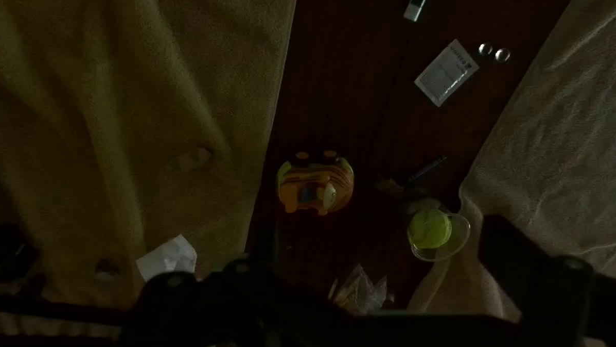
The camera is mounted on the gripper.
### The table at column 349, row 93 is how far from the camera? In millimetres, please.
553 mm

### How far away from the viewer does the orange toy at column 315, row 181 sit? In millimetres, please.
560 mm

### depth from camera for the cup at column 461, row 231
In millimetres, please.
594 mm

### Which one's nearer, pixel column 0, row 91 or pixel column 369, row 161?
pixel column 0, row 91

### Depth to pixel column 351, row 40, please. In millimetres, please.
514 mm

